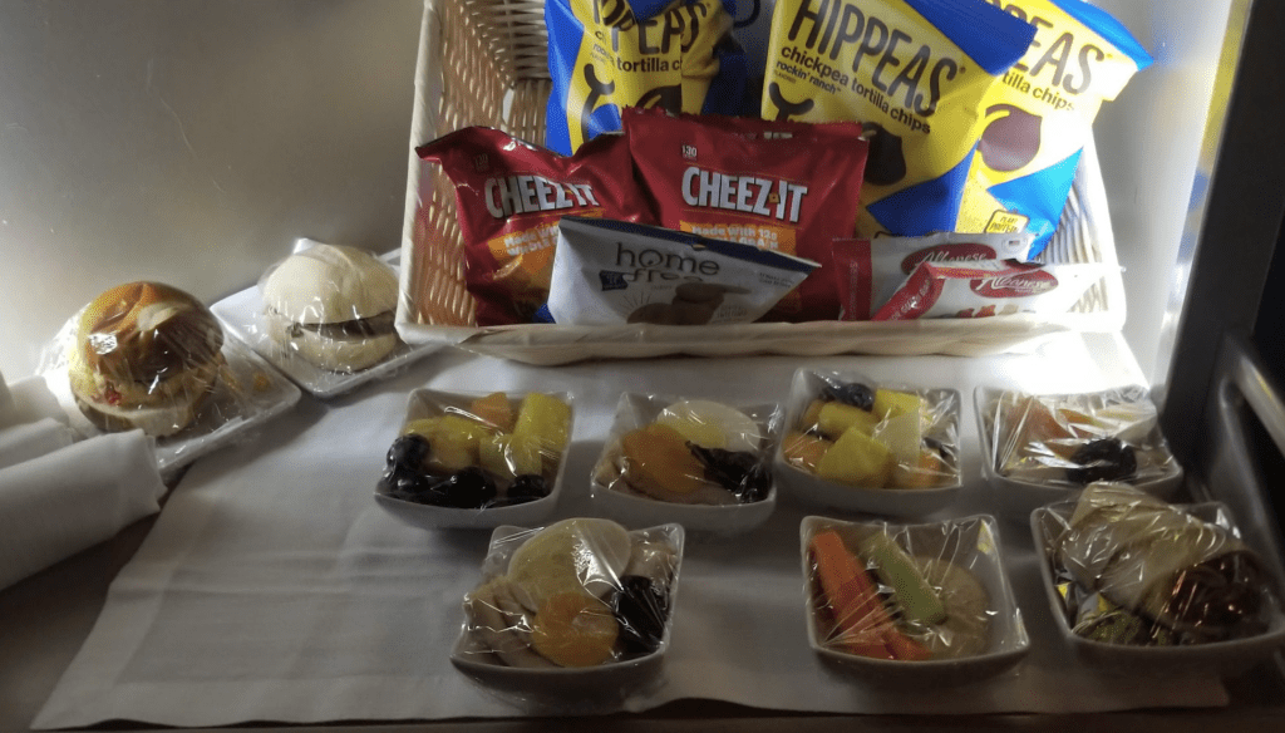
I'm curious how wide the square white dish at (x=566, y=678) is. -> 87 mm
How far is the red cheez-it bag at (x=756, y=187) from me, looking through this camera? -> 684 mm
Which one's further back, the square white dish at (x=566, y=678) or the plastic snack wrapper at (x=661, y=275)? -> the plastic snack wrapper
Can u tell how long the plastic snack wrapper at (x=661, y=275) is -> 127 mm
